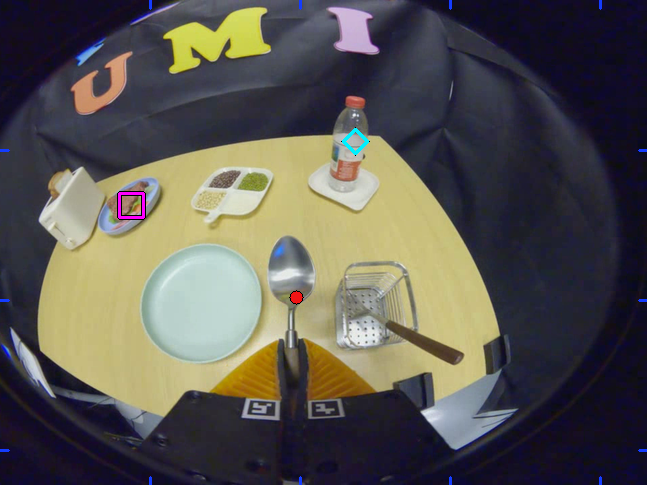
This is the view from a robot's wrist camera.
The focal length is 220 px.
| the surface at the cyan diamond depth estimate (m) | 0.34 |
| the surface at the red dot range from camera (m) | 0.15 |
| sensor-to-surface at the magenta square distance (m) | 0.37 |
